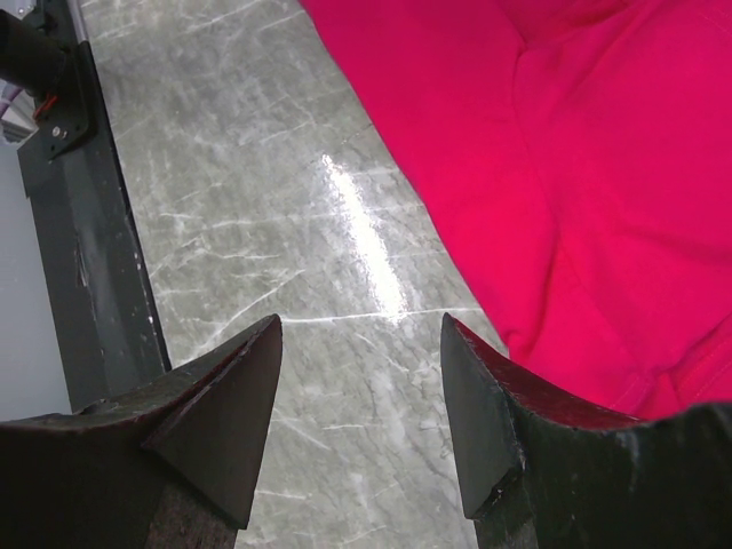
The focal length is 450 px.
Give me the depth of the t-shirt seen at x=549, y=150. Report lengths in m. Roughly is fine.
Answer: Around 0.28 m
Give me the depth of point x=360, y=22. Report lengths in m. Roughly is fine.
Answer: Around 0.35 m
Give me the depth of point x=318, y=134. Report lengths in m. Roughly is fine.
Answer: Around 0.35 m
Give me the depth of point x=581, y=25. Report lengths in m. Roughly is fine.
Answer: Around 0.28 m
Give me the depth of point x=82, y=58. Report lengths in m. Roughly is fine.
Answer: Around 0.48 m
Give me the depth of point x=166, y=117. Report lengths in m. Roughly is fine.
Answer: Around 0.42 m
